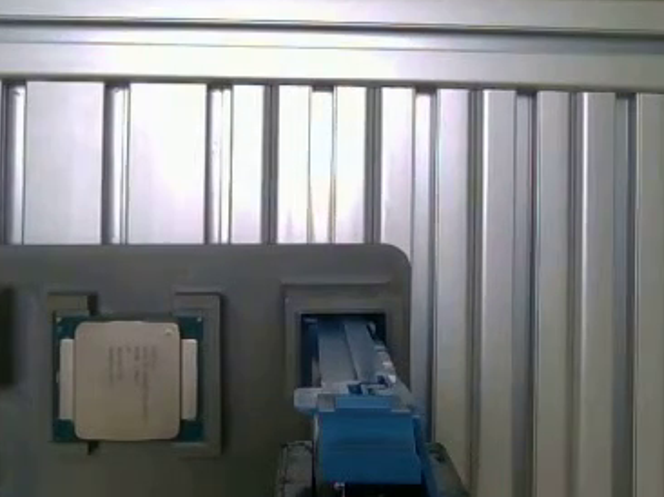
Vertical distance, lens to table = 10.8 inches
